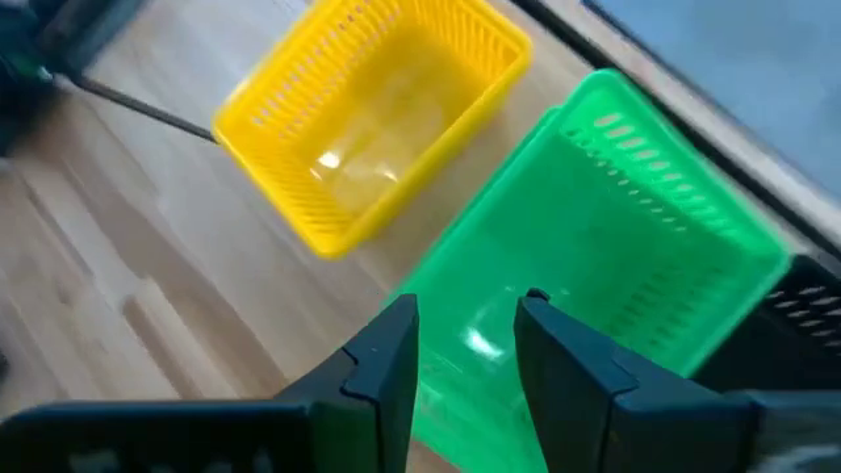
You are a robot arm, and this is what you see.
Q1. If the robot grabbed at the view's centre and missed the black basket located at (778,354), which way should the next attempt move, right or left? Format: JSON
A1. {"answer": "right"}

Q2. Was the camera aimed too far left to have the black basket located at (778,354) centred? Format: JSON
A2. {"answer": "yes"}

